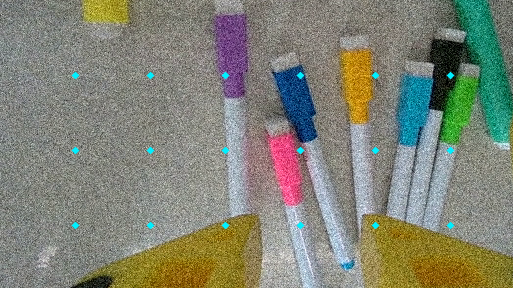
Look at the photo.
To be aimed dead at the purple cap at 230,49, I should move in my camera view up.
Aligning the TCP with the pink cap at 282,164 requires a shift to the left.
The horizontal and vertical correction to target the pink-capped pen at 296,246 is 0.6 cm left and 7.7 cm down.
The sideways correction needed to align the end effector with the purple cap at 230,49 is 3.3 cm left.
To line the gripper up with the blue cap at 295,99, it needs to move 0.6 cm left.
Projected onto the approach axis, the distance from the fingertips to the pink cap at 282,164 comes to 7.2 cm.
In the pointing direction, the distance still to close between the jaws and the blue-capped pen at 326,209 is 7.3 cm.
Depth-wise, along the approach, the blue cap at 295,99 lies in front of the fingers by 8.3 cm.
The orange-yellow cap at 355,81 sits 9.4 cm from the gripper's fingertips.
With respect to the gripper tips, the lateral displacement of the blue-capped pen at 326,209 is 0.8 cm right.
